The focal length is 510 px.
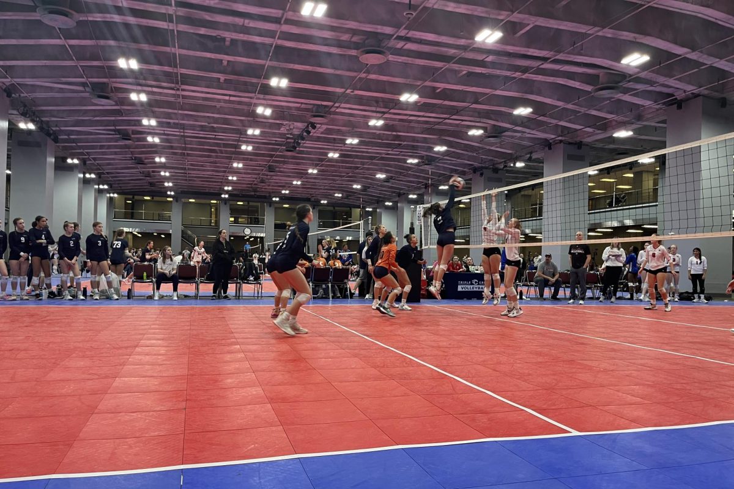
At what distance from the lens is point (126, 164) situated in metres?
30.6

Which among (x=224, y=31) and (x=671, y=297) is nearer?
(x=224, y=31)

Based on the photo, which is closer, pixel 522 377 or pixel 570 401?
pixel 570 401

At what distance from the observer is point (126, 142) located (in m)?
24.8

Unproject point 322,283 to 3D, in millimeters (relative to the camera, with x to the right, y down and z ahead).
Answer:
(-1267, 1127, 14500)

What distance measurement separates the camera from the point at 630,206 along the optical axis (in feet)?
100

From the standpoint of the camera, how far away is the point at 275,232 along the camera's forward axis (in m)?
48.4

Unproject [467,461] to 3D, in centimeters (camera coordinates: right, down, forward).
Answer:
(54, 117, 273)

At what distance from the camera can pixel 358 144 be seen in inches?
970

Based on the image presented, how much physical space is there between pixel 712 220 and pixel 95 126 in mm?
23594

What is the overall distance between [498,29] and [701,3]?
14.3 ft

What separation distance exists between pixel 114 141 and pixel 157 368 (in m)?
23.2

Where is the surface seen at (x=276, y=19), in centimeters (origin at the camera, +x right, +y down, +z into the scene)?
(-224, -554, 1252)

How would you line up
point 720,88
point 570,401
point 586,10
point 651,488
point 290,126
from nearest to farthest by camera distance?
point 651,488, point 570,401, point 586,10, point 720,88, point 290,126

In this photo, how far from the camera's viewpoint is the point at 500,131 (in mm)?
21344

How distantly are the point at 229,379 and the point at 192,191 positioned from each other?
40214 millimetres

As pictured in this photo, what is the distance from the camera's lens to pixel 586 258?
568 inches

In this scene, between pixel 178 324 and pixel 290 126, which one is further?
pixel 290 126

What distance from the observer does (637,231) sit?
32.8 metres

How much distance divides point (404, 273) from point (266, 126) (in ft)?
43.7

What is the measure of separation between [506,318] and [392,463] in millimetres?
7858

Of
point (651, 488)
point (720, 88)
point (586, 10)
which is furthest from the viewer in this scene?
point (720, 88)

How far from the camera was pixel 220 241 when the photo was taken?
522 inches
